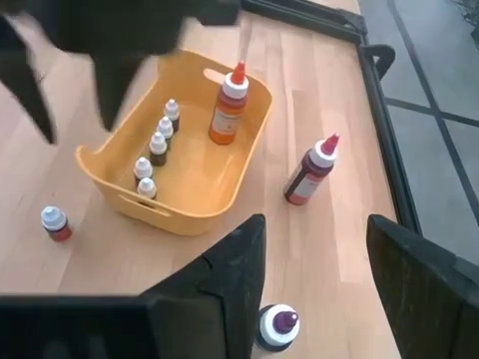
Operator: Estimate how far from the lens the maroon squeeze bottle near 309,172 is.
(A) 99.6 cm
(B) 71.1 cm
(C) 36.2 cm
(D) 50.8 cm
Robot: C
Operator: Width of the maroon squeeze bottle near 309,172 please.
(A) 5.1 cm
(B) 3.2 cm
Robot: B
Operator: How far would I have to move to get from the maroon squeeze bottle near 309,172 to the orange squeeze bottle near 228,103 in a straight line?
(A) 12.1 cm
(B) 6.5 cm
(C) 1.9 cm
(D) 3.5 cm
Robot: A
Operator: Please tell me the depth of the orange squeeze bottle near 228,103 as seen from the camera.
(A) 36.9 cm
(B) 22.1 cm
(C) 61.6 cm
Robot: A
